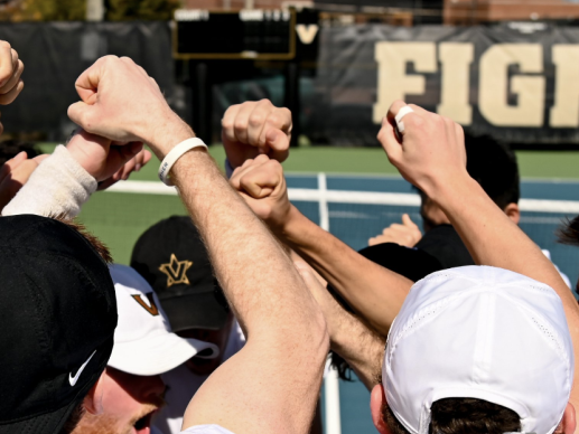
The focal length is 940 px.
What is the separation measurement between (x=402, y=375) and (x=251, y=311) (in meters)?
0.32

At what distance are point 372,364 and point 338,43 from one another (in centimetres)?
1794

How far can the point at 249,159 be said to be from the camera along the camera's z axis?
2.39 m

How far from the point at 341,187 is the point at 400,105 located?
37.9 ft

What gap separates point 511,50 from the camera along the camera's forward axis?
19848 millimetres

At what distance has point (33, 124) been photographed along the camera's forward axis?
19.1 m

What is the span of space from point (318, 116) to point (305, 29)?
2.46m

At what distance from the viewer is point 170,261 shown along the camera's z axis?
342 centimetres

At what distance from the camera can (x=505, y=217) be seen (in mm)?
2370

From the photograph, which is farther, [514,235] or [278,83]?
[278,83]

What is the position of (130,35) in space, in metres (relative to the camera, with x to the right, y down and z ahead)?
(-3.28, -3.75, 19.34)

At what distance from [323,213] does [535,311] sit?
8782mm

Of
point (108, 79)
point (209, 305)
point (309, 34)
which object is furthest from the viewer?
point (309, 34)

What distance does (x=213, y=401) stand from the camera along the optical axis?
173cm

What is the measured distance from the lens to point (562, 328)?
5.90 feet

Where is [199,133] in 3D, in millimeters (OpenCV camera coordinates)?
(-1749, -1617, 18281)

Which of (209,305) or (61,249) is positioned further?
(209,305)

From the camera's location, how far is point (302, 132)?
66.9 ft

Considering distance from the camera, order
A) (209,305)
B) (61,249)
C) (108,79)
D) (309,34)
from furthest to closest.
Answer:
(309,34), (209,305), (108,79), (61,249)

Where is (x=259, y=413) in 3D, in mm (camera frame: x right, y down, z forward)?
(-56, 364, 1731)

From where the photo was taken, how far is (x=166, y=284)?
3353 mm

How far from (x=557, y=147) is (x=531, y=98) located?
126 cm

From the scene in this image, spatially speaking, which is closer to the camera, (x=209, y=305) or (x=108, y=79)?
(x=108, y=79)
